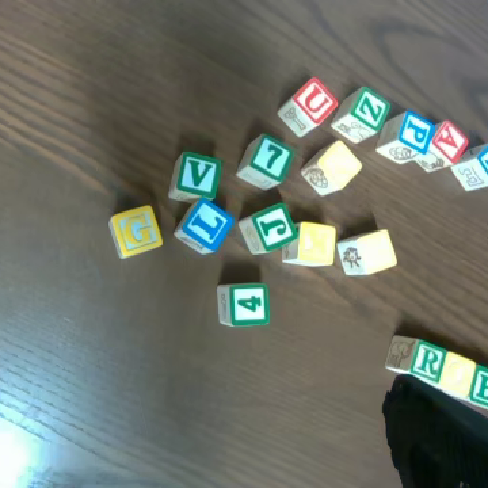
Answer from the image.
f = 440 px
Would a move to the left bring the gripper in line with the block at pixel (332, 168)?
no
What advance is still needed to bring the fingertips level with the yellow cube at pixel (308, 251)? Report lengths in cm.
23 centimeters
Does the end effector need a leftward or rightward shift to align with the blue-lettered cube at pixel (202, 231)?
right
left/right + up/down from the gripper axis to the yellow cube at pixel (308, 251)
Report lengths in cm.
9 centimeters to the right, 8 centimeters down
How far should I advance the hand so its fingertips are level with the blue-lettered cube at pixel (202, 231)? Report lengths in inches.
9 inches
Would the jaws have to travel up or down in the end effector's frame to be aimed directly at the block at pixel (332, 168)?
down
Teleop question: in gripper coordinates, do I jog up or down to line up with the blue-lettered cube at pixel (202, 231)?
down
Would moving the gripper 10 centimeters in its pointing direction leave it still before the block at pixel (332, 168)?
yes
